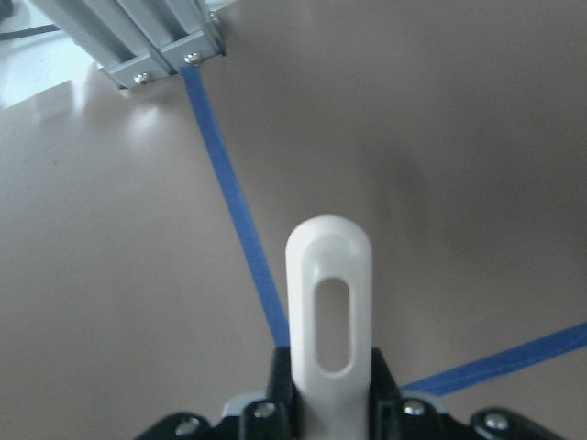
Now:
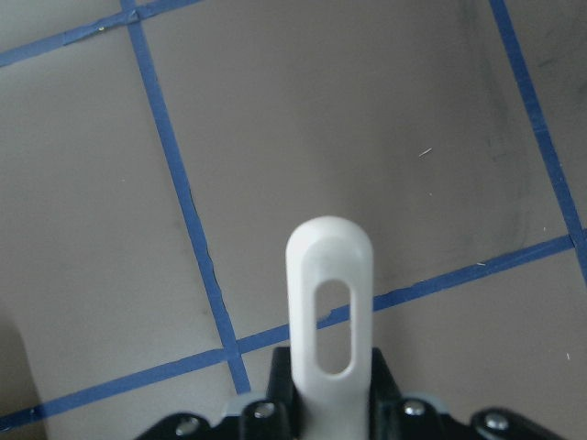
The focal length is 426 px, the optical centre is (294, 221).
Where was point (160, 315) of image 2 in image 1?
out of view
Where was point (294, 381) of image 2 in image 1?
moved
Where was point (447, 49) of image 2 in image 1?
out of view
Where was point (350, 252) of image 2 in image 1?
moved
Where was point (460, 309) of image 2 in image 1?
out of view
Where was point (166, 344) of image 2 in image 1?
out of view
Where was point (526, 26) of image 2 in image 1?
out of view
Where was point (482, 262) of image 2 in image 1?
out of view
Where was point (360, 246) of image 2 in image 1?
moved
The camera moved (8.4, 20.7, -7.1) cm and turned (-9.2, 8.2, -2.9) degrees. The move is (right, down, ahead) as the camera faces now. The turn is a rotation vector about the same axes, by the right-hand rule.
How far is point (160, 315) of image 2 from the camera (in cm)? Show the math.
Match in image 1: out of view, so can't triangulate
Estimated depth ≈ 28.7 cm
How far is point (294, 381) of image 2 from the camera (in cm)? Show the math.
Match in image 1: it moved, so can't triangulate
Estimated depth ≈ 13.4 cm
